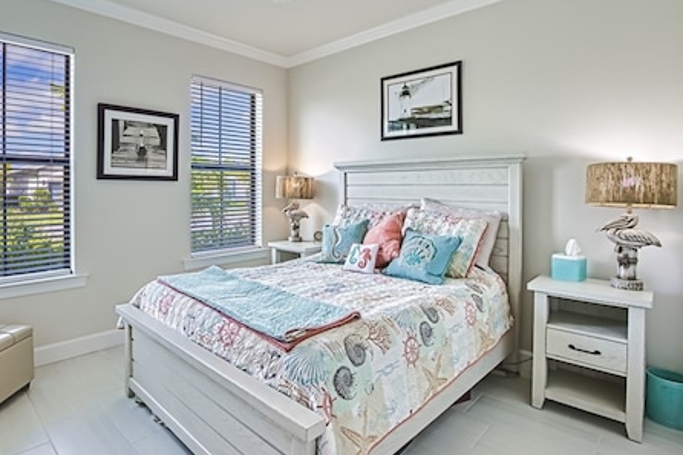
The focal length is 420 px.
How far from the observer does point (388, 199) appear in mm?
3816

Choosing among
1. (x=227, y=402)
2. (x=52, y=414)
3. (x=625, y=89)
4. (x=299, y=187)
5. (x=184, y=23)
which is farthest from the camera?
(x=299, y=187)

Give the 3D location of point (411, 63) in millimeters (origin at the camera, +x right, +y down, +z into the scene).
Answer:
(588, -1443, 3748)

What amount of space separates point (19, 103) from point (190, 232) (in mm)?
1717

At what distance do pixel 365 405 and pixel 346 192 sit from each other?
2.61m

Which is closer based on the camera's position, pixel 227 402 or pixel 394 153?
pixel 227 402

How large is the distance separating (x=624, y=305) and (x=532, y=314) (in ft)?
2.56

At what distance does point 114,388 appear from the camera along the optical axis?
266 centimetres

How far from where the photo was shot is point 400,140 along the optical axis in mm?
3876

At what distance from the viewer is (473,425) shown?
256 centimetres

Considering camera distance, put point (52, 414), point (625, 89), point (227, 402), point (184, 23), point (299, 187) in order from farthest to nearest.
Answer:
1. point (299, 187)
2. point (184, 23)
3. point (625, 89)
4. point (52, 414)
5. point (227, 402)

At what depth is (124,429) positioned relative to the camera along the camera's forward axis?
2.22m

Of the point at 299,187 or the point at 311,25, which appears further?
the point at 299,187

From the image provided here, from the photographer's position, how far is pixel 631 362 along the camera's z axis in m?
2.52

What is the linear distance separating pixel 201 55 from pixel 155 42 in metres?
0.48

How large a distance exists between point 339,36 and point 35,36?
8.45ft

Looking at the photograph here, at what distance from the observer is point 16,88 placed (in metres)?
2.68

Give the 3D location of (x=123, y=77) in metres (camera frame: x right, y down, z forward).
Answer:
(-1.81, -1.24, 3.22)

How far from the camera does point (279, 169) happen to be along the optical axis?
469cm

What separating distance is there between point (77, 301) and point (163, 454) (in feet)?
5.39

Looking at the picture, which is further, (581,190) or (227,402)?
(581,190)

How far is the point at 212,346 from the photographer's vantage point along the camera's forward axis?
1.93 metres

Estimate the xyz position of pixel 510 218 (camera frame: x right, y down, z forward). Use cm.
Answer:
(116, -8, 319)
